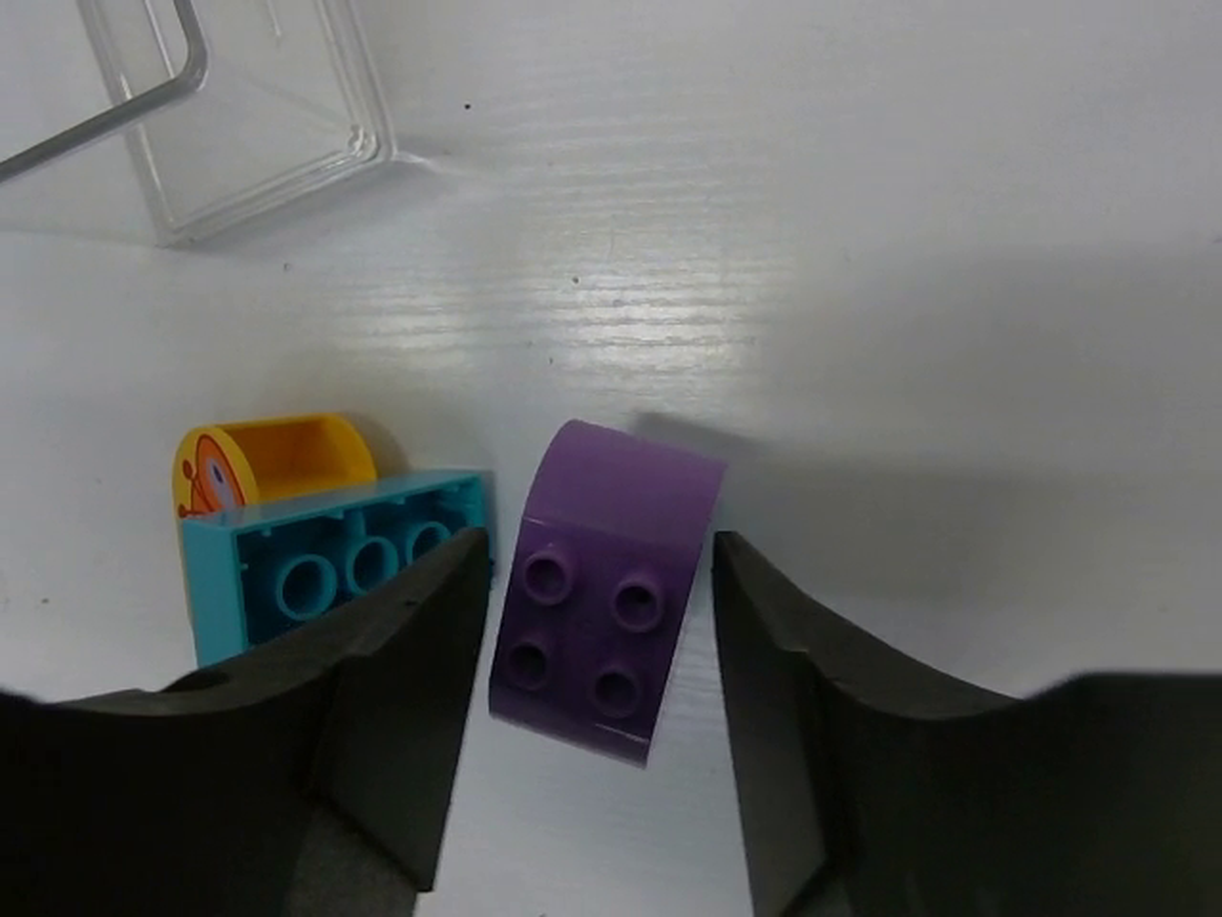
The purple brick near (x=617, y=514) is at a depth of 13.1 cm.
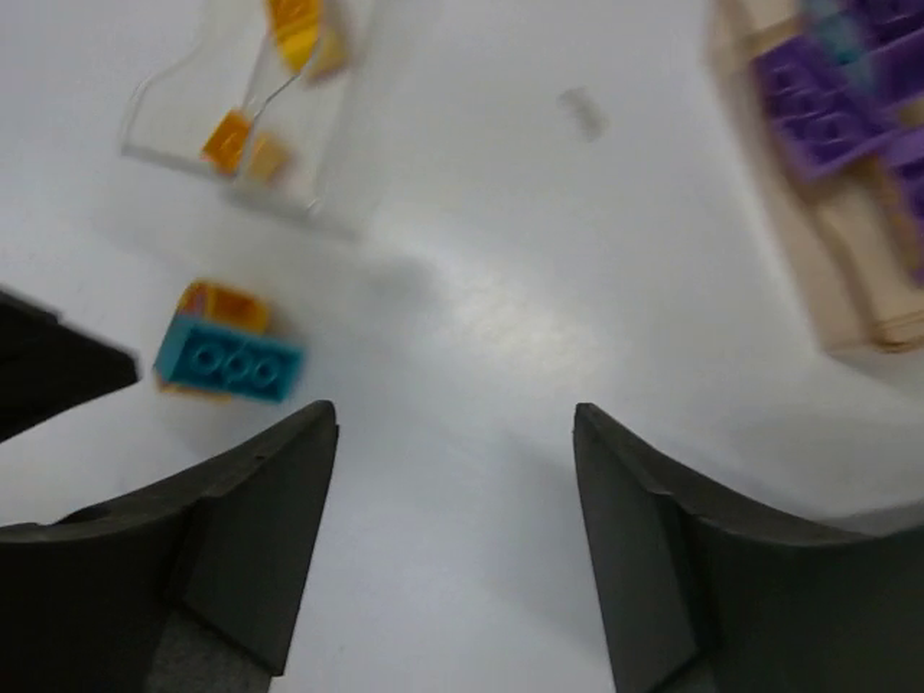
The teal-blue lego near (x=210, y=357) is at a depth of 27.1 cm.
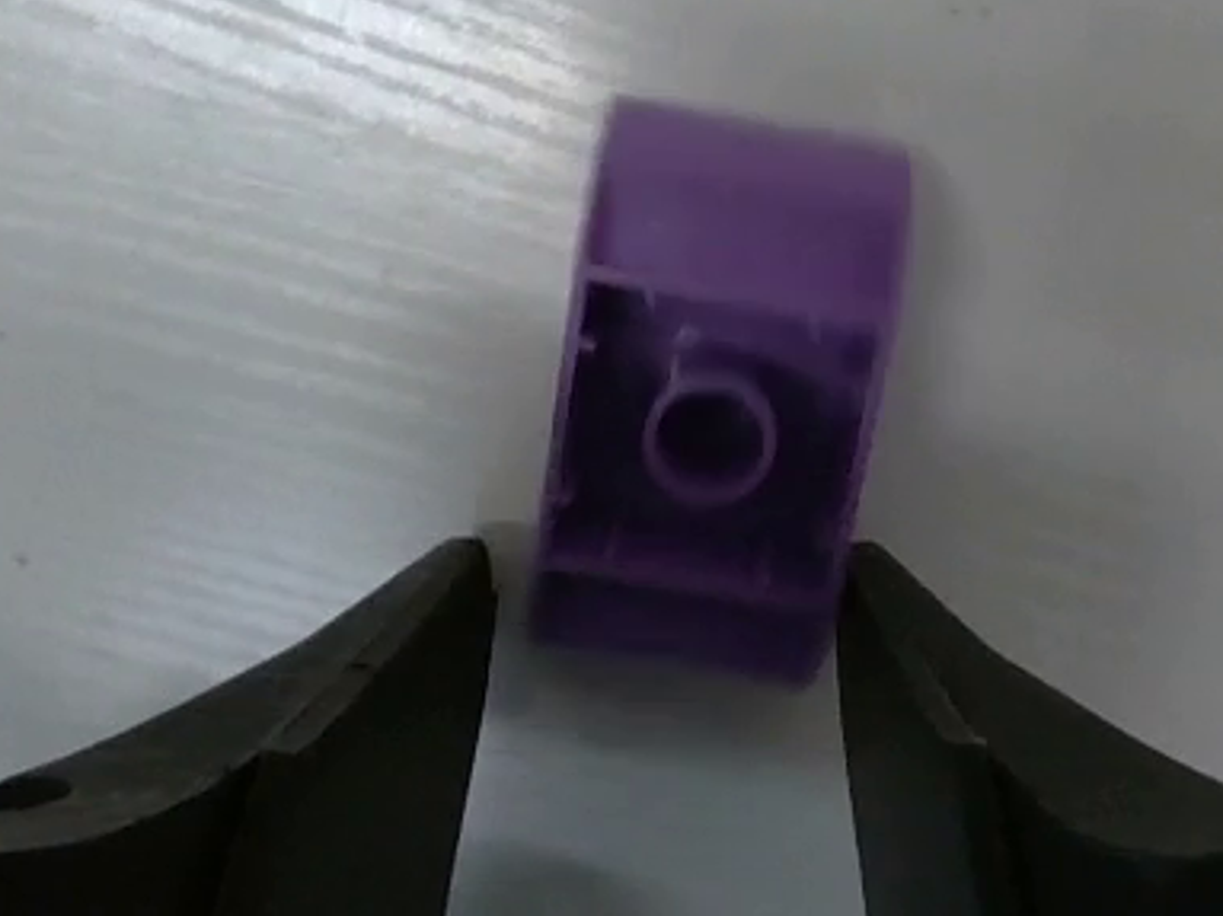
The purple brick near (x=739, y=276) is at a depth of 12.3 cm.
